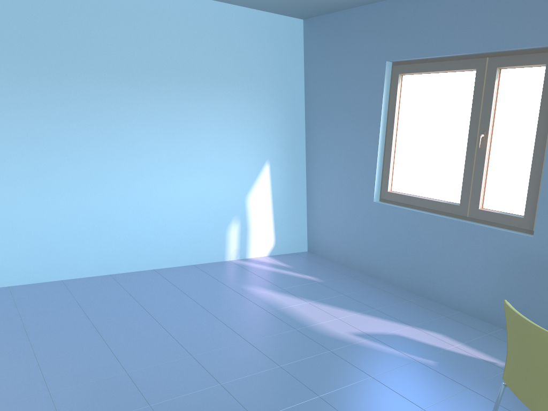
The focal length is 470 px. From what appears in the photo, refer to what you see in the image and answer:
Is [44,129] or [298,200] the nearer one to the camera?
[44,129]

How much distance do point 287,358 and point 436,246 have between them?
1.73 metres

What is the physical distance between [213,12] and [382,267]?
2.89 metres

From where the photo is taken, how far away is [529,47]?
3209 millimetres

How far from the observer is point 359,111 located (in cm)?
451

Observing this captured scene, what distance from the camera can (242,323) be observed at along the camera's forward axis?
3.30 meters

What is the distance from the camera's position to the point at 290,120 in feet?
16.7

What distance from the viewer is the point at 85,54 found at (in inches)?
152

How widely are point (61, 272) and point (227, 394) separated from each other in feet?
7.18

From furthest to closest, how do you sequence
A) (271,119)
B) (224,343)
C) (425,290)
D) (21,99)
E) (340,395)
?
1. (271,119)
2. (425,290)
3. (21,99)
4. (224,343)
5. (340,395)

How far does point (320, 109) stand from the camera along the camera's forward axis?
16.3ft

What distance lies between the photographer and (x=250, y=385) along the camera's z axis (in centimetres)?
253

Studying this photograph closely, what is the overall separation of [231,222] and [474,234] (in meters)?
2.23

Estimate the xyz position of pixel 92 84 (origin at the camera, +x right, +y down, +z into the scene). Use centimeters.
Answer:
(-149, -100, 391)

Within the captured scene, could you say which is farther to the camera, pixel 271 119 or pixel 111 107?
pixel 271 119

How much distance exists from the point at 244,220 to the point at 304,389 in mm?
2466

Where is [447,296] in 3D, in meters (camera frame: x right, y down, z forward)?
(1.40, 0.74, 3.82)

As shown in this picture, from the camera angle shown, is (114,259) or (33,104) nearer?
(33,104)

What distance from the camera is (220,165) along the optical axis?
182 inches

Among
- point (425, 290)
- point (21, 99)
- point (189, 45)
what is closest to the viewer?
point (21, 99)

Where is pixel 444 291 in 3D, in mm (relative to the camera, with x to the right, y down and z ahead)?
(1384, 695, 3841)

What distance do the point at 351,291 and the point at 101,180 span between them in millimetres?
2318

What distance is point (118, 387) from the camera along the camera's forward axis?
8.04 ft
